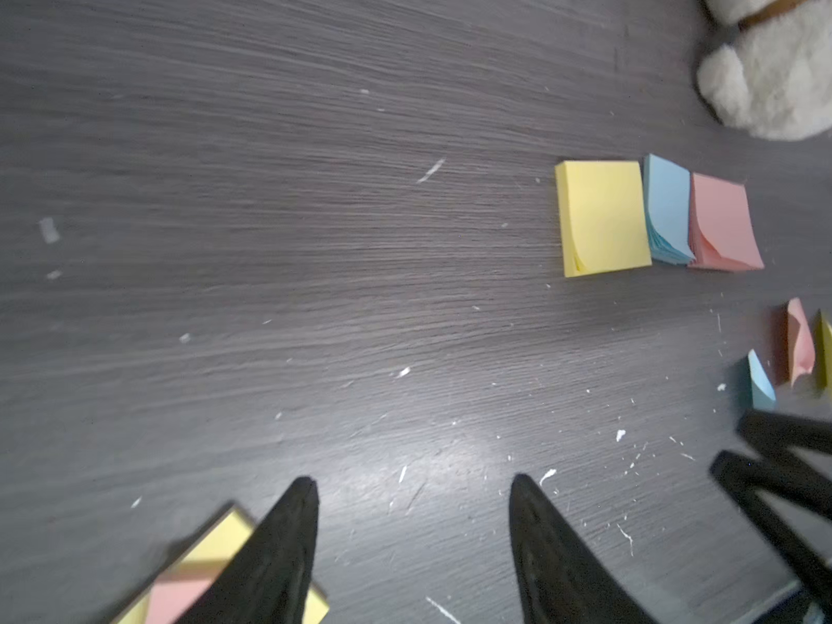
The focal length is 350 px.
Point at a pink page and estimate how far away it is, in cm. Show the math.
Position in the image: (800, 336)
Edge pixels: (799, 300), (802, 374)
Span in the image = √((802 − 799)² + (374 − 300)²) = 74 px
Actual span ≈ 7.4 cm
Distance = focal length × actual span ÷ span in the image = 350 × 7.4 ÷ 74 = 35.0 cm
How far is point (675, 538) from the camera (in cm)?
29.5
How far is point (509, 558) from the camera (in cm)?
23.2
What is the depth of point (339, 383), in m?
0.191
